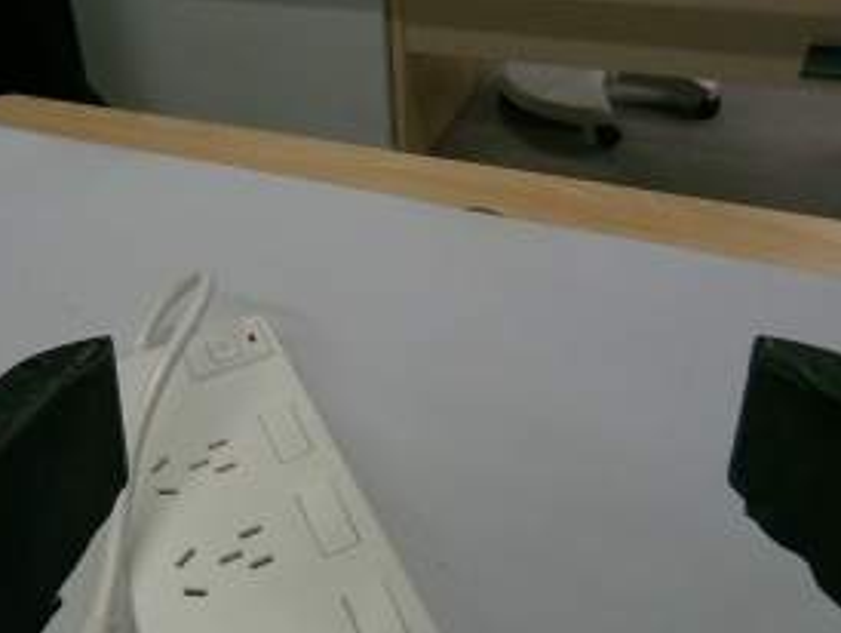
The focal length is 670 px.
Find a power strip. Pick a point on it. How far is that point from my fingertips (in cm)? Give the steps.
Where the fingertips would meet: at (420, 355), depth ~ 11.2 cm
Power strip: at (274, 597), depth ~ 21.5 cm
Ahead = object depth - fingertip depth = 21.5 - 11.2 = 10.3 cm
Right of the fingertips ~ -3.9 cm
Down from the fingertips ~ 8.5 cm
Straight-line distance = sqrt(ahead**2 + right**2 + down**2) = sqrt(10.3**2 + (-3.9)**2 + 8.5**2) = 13.9 cm
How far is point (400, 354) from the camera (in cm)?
33.3
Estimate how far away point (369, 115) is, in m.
1.487
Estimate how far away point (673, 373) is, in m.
0.311
